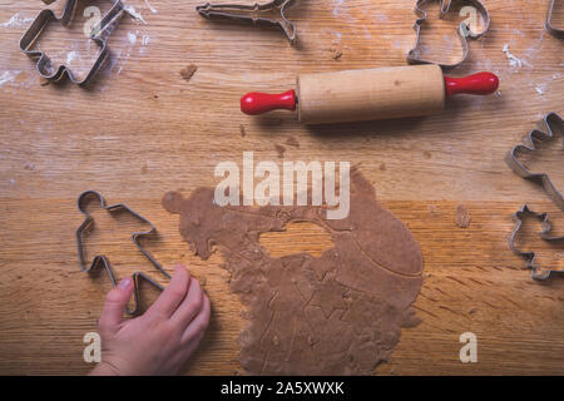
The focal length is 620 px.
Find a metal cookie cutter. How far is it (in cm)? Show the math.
Position in the image: (103, 258)
Endpoints: (80, 194), (138, 311)
Apparent span = sqrt((138 - 80)^2 + (311 - 194)^2) = 131 px
Real span ≈ 11.5 cm
Depth = focal length * real span / apparent span = 620 * 11.5 / 131 = 54.4 cm
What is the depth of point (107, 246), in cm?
55.6
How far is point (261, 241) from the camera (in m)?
0.551
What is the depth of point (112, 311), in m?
0.534
